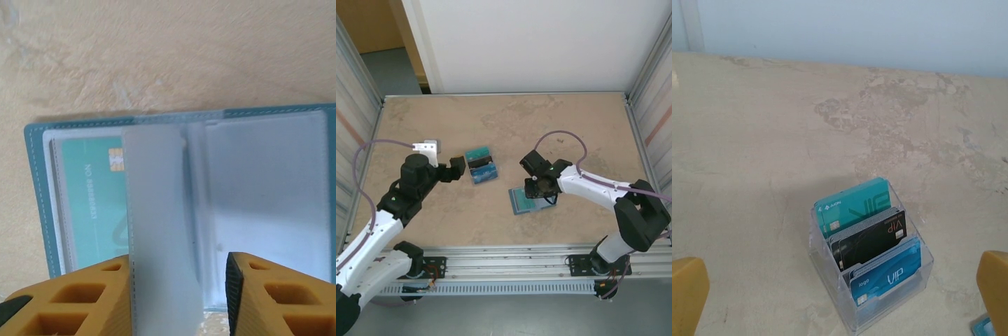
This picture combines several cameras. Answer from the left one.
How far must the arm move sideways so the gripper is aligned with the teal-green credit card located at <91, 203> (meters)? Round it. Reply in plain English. The lateral offset of the teal-green credit card located at <91, 203> from the gripper fingertips is 0.05 m to the left.
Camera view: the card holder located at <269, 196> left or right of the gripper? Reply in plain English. To grasp the card holder located at <269, 196>, the jaws have to slide right.
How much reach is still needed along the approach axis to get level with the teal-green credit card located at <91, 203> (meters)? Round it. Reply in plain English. Projected onto the approach axis, the distance from the fingertips to the teal-green credit card located at <91, 203> comes to 0.04 m.
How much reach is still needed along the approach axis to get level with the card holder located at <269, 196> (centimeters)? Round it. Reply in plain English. Projected onto the approach axis, the distance from the fingertips to the card holder located at <269, 196> comes to 4 cm.
